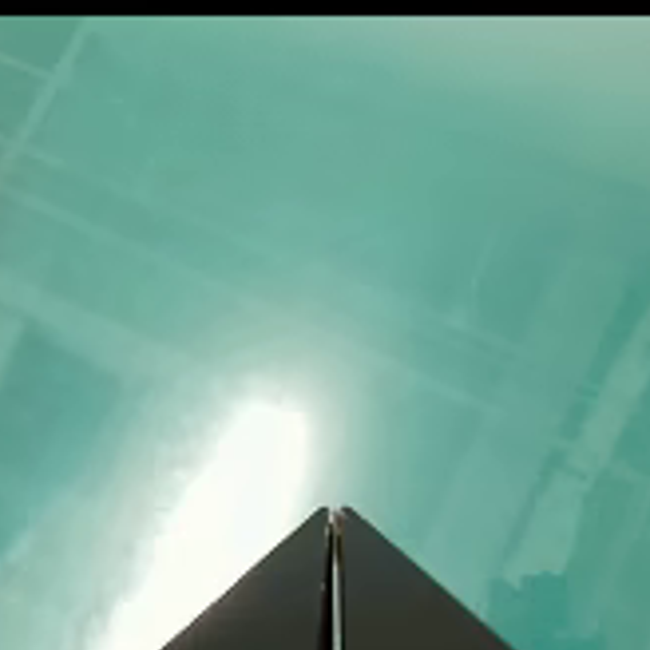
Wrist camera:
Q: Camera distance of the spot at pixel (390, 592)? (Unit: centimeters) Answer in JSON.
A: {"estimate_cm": 13}
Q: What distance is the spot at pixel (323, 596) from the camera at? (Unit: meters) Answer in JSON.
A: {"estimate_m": 0.13}
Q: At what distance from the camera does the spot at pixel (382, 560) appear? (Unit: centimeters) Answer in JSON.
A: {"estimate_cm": 14}
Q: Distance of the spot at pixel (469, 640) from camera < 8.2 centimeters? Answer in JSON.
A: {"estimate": false}
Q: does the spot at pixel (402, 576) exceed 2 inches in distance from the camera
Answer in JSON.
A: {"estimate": true}
